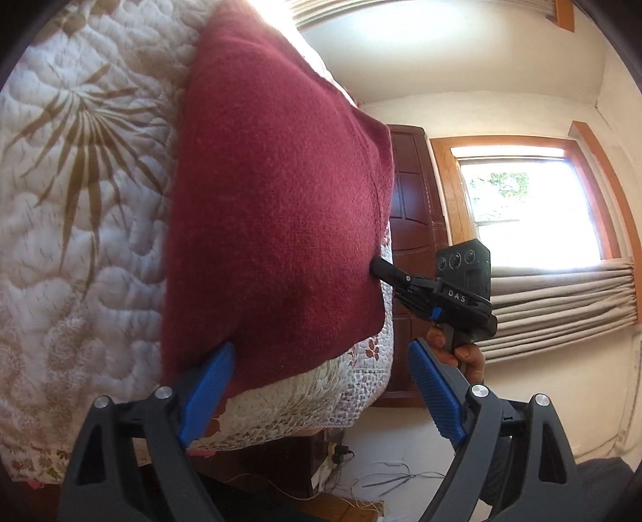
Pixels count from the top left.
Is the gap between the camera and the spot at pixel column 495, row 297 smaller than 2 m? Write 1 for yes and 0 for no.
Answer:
1
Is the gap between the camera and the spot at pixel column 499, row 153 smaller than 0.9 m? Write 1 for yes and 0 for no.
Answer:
0
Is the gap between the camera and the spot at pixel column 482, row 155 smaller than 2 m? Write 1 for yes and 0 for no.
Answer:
1
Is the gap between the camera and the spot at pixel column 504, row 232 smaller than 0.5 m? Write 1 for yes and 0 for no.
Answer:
0
